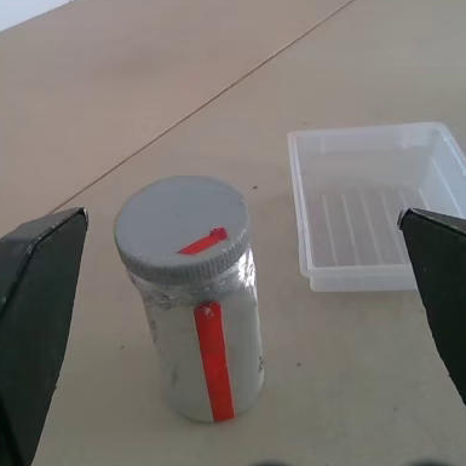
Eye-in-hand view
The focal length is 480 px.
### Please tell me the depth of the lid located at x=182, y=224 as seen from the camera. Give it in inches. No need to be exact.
7 in.

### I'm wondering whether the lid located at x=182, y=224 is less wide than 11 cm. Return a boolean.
True

